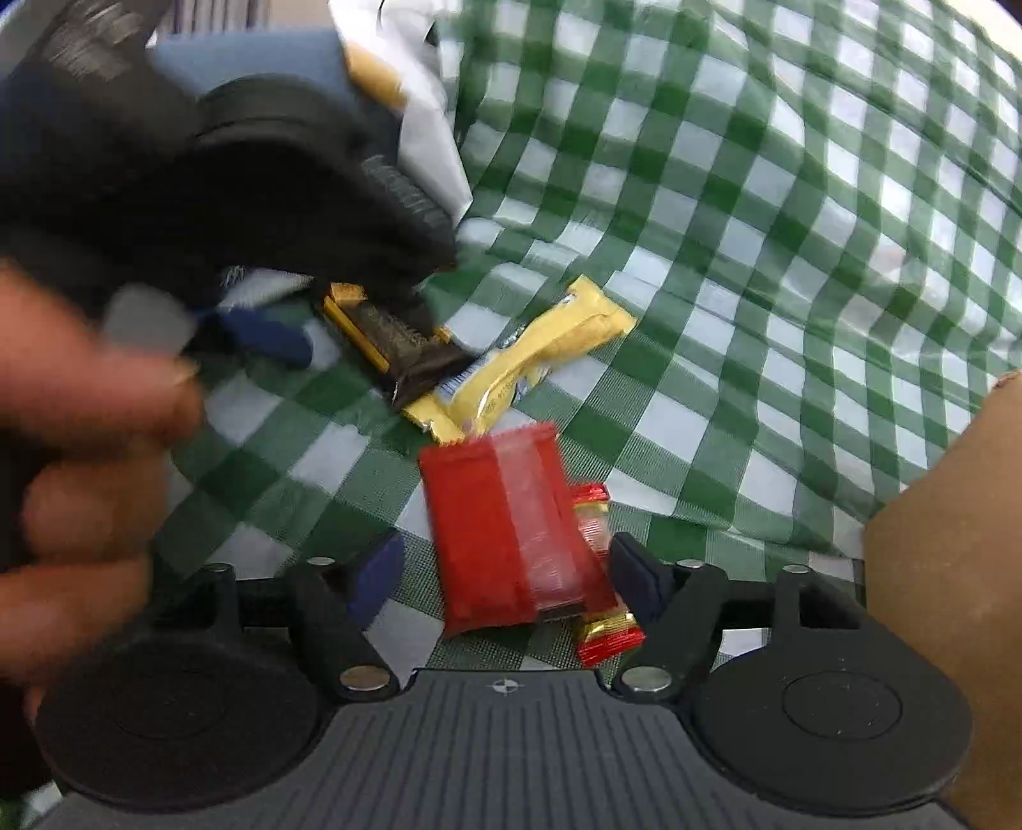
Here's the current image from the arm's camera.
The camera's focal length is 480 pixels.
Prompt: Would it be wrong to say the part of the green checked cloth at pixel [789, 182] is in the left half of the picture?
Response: yes

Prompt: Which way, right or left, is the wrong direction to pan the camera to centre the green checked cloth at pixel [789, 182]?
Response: left

